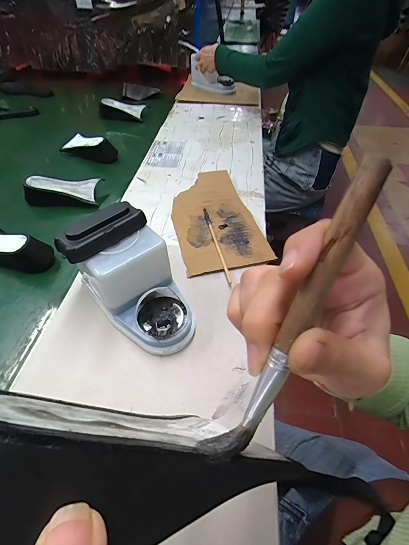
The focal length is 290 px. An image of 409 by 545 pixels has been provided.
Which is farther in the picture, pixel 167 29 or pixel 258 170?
pixel 167 29

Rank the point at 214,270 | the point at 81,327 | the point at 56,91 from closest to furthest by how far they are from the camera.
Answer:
the point at 81,327
the point at 214,270
the point at 56,91

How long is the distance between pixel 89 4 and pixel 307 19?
849 millimetres

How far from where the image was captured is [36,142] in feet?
2.727

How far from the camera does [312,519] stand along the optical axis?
0.332m

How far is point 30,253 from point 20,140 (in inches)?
22.61

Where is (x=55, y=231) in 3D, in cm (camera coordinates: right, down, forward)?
(-28.1, -7.7, 54.2)

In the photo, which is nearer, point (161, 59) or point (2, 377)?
point (2, 377)

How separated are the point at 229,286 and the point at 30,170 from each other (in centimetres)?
63.2

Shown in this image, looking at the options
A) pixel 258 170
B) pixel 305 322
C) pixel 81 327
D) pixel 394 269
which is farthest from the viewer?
pixel 394 269

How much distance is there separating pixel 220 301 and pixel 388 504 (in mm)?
293

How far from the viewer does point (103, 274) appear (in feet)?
1.081

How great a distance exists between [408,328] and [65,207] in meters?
1.480

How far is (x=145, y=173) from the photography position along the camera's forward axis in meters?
0.677

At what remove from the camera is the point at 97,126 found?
134.1 cm

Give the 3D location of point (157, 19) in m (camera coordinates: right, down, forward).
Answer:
(-0.169, -0.905, 1.027)

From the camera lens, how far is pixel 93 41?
43.39 inches

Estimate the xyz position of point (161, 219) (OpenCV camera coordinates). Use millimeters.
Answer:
(-84, -103, 556)

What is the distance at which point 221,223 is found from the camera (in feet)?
1.743

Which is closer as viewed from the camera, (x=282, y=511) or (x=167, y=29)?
(x=282, y=511)

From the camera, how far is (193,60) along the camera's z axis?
1034mm

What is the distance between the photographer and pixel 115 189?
67.0cm

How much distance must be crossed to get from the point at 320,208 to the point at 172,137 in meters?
0.564
